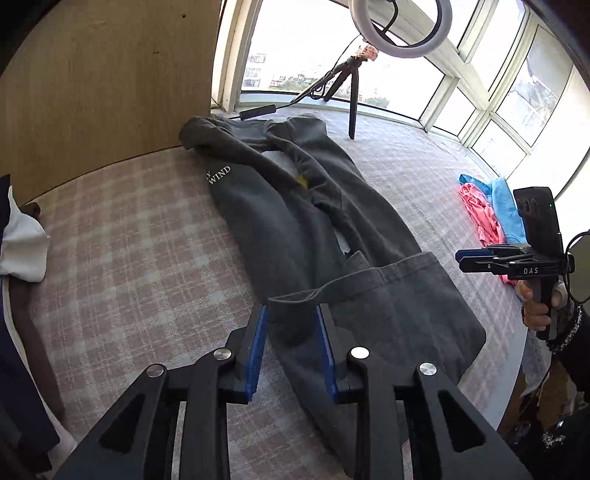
Q1. Please determine how far apart pixel (412, 201) and pixel (327, 204) are. (in cm) Just the number.
A1. 21.0

Q2. Please determine how far apart pixel (174, 274) and pixel (264, 376) are. (in cm) Just the number.
A2. 10.8

Q3. Please determine how far apart pixel (328, 127) and pixel (253, 338) are. (in cm) Just the number.
A3. 44.1

Q4. which is deeper pixel (167, 144) or pixel (412, 201)
A4. pixel (412, 201)

Q5. Estimate how far from the lens pixel (174, 274) is. (in cm) Just the number.
A5. 16.8

Q6. Distance to pixel (328, 127) exceeds distance to pixel (264, 376) by how much? (in cm) Just the number.
A6. 27.1

Q7. please estimate depth for pixel (253, 338)
(in cm) Just the number.
A7. 8.6

